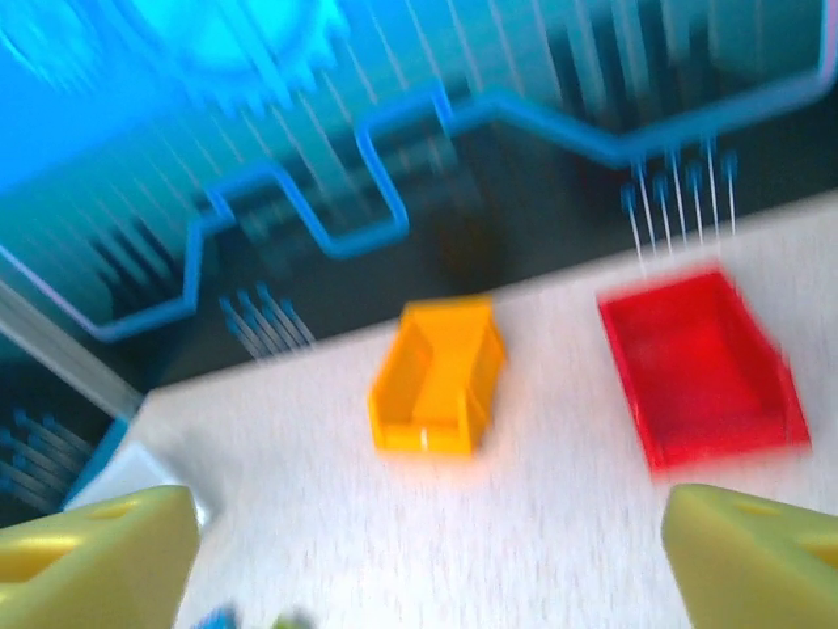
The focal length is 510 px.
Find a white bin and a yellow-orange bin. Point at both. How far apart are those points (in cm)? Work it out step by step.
White bin: at (125, 478), depth: about 70.4 cm
Yellow-orange bin: at (439, 374), depth: about 65.2 cm
Gap in the image plane: about 46.0 cm
Depth gap = 70.4 - 65.2 = 5.2 cm
Straight-line distance = sqrt(gap in the image plane^2 + depth gap^2) = sqrt(46.0^2 + 5.2^2) = 46.3 cm
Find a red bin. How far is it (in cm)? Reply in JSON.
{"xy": [701, 368], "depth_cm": 50.6}
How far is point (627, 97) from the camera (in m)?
0.54
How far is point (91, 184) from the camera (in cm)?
68.0
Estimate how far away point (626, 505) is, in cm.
44.4
